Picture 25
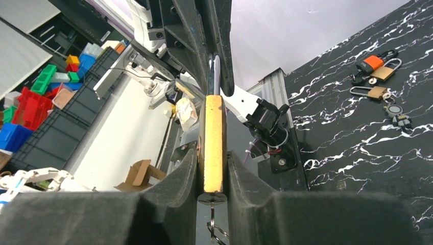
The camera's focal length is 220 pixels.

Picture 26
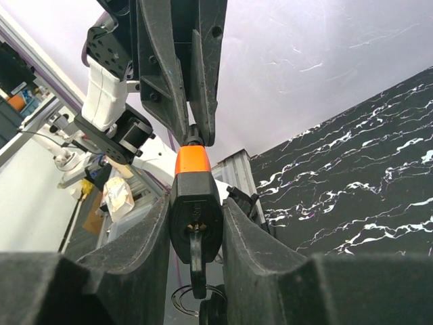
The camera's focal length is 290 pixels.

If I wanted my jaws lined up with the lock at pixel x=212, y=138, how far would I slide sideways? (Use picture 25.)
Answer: Should be 0.5 cm right.
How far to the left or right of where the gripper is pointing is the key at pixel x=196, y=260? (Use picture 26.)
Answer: 0.6 cm right, roughly.
